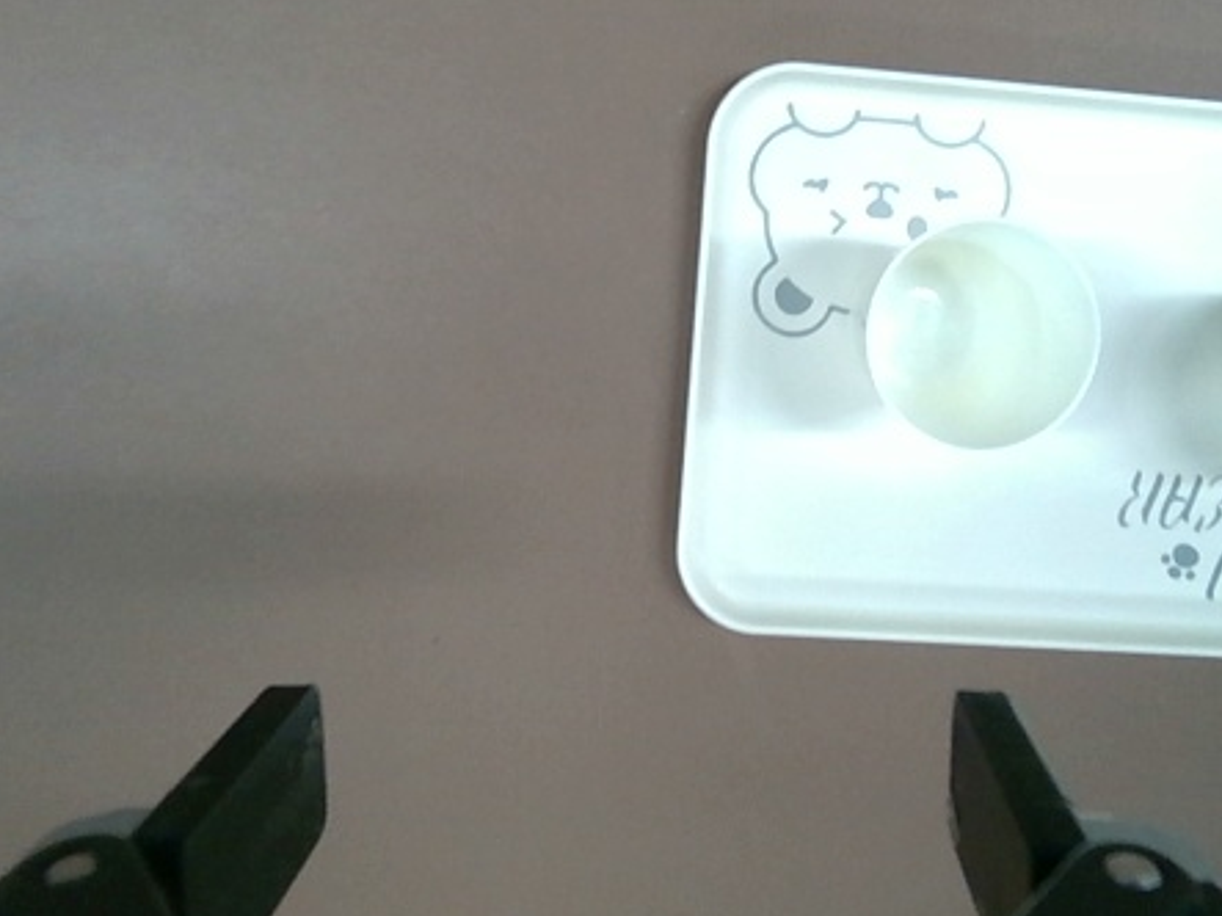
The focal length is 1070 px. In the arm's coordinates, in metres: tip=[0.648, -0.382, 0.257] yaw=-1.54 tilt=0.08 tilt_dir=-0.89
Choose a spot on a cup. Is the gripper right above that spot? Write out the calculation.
Cup: pixel (980, 315)
Going straight down, the gripper lands at: (640, 473)
Error right in the image: about 0.136 m
Error up in the image: about 0.060 m
Image right, in the arm's axes = (cos(yaw), sin(yaw)) = (cos(-1.54), sin(-1.54)) = (0.031, -1.000)
Image up, in the arm's axes = (-sin(yaw), cos(yaw)) = (1.000, 0.031)
Move = error right * image right + error up * image up = 0.136 * (0.031, -1.000) + 0.060 * (1.000, 0.031) = (0.064, -0.134) m
Goal = tip + move = (0.648, -0.382) + (0.064, -0.134) = (0.712, -0.516) m
Length of the move = sqrt(0.064^2 + (-0.134)^2) = 0.148 m
Lined up (within 0.02 m)? 0.148 >= 0.02, so no
